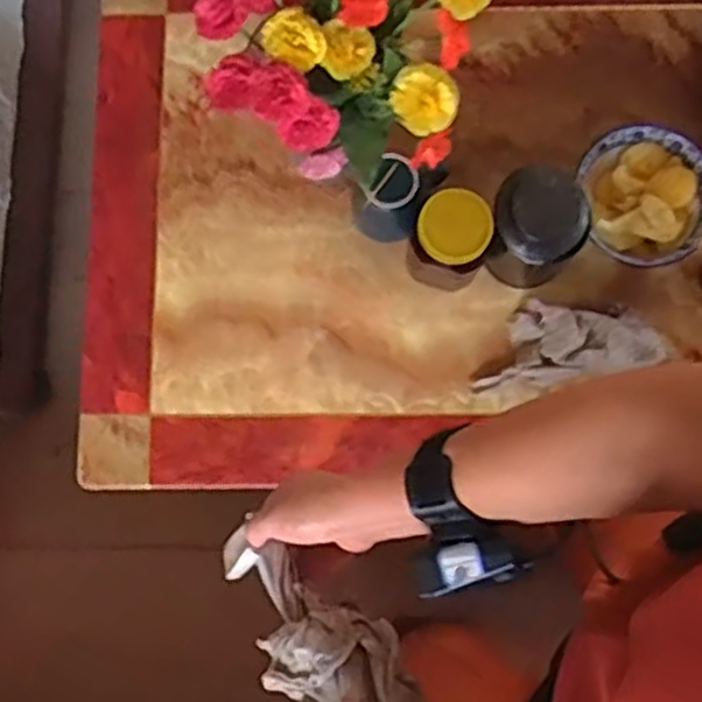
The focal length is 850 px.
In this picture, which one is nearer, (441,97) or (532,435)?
(532,435)

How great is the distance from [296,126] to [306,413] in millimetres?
379

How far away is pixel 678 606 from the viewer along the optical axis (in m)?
0.315

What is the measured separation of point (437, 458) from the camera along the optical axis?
53.4 cm

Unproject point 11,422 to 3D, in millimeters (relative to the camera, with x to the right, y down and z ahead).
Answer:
(-557, 116, 1405)

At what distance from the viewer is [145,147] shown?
101.4 cm

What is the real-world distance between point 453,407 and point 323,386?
0.148 m

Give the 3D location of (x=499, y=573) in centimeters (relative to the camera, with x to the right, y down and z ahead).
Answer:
(9.0, 13.3, 52.1)

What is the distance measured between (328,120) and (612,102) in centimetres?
48.1

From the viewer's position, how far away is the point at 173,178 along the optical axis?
1.005m

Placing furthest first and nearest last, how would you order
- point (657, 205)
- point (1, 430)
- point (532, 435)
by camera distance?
point (1, 430), point (657, 205), point (532, 435)

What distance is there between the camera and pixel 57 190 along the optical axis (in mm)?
1413

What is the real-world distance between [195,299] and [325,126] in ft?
1.195

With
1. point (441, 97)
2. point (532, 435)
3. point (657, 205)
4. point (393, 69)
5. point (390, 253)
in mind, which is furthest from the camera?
point (390, 253)

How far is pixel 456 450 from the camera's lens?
0.524m

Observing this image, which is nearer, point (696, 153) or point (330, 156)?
point (330, 156)

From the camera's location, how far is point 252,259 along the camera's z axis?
990 millimetres

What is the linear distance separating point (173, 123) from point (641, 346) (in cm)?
60.7

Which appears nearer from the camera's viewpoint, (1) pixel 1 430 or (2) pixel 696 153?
(2) pixel 696 153

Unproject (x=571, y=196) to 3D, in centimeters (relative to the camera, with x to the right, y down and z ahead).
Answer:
(21.7, -15.2, 82.2)

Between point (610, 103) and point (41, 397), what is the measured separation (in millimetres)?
1004

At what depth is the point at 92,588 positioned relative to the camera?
1581 mm

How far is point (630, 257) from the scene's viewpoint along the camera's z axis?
0.905m
